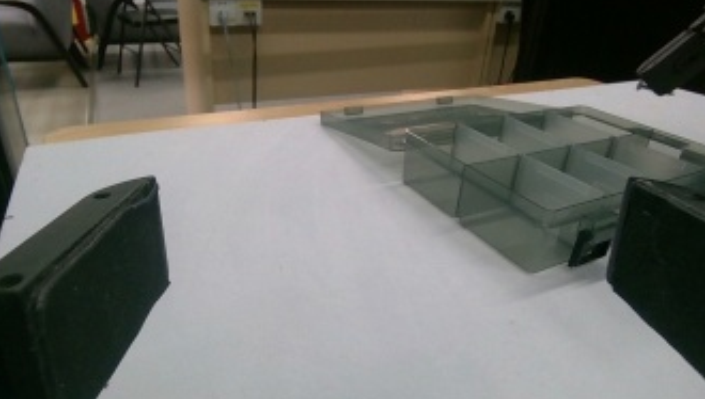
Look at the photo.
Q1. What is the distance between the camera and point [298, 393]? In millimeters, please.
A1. Around 186 millimeters

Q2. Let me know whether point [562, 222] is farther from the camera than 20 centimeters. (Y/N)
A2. Y

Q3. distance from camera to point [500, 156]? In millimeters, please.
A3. Around 328 millimeters

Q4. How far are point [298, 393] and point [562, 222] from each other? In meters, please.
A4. Around 0.159 meters

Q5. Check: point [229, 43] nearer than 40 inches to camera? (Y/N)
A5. N

